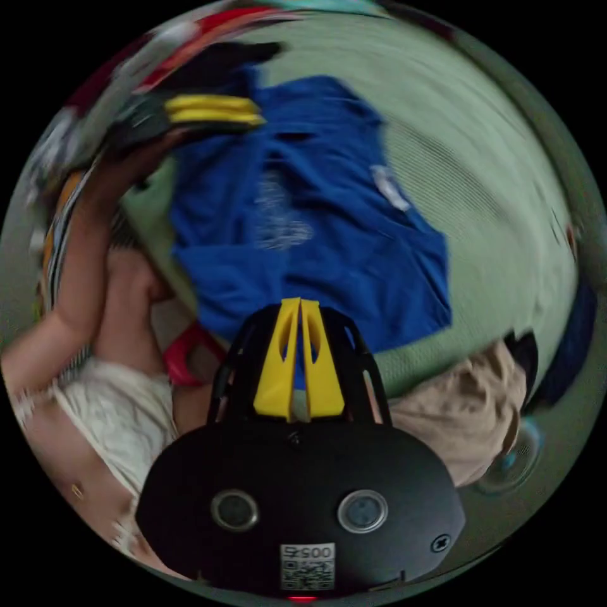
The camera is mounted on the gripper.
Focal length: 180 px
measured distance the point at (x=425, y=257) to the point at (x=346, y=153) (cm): 20
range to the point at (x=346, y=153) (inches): 8
